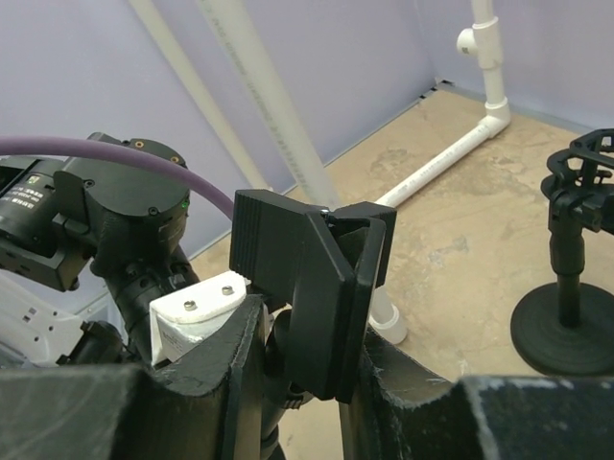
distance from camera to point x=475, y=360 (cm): 43.9
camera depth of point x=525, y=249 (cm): 50.5
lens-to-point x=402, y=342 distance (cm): 49.1
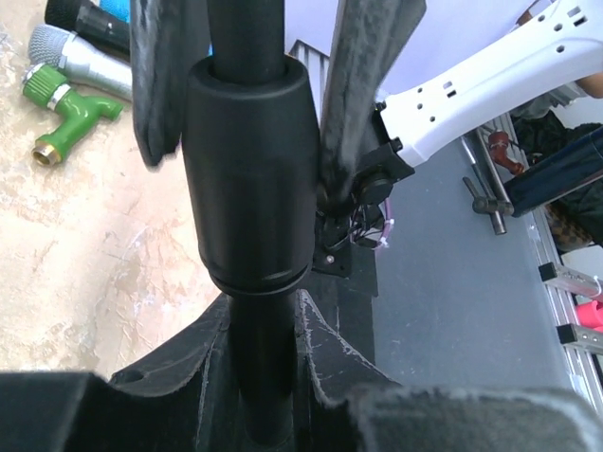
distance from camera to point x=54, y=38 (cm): 38.7
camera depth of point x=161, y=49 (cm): 6.7
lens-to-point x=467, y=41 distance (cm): 66.7
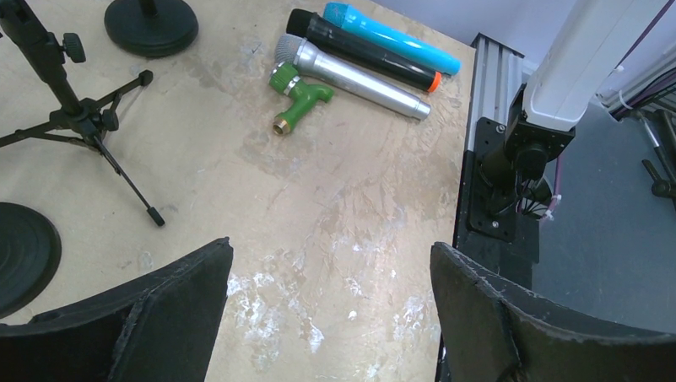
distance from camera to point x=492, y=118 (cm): 58.7
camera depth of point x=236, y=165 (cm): 43.8
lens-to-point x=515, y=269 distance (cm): 46.9
